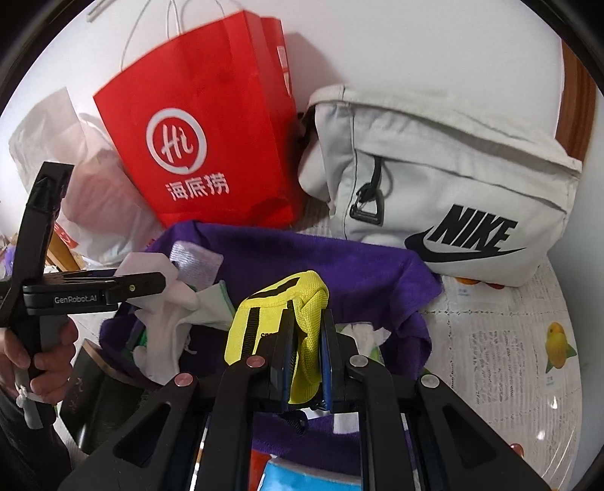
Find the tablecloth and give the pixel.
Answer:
[510,339]

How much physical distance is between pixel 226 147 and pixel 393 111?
0.544 feet

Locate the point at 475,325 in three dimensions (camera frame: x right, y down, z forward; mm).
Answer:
(181, 73, 193)

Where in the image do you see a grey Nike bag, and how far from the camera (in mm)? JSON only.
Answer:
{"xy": [452, 189], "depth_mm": 166}

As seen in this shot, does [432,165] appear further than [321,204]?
No

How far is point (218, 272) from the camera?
26.8 cm

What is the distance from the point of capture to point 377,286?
22.4 centimetres

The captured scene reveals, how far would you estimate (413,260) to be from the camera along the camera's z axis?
21.6cm

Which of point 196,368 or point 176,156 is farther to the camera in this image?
point 176,156

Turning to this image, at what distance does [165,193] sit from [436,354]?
1.233 ft

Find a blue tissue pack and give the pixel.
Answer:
(302, 475)

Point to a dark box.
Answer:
(94, 400)

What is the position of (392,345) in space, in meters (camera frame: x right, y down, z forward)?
(0.074, 0.076, 0.181)

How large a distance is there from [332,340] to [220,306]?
0.556 ft

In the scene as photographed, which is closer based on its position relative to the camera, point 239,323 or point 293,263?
point 239,323

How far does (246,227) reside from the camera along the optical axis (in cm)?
27.6

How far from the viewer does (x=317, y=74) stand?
24.0cm

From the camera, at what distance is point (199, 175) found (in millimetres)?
243

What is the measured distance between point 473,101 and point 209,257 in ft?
1.21

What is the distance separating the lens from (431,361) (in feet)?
0.59

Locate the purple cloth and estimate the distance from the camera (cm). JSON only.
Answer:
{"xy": [339, 257], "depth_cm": 24.7}

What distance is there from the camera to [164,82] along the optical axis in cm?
15.1
